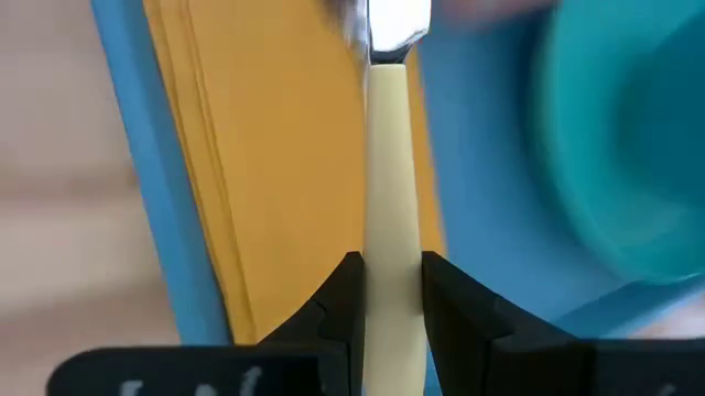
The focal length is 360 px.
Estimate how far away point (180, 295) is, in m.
0.136
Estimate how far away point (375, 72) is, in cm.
9.2
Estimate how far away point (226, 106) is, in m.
0.147
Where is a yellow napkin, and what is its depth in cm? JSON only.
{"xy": [258, 64], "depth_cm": 15.1}
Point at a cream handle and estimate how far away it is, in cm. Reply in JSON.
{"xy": [394, 330], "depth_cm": 9.5}
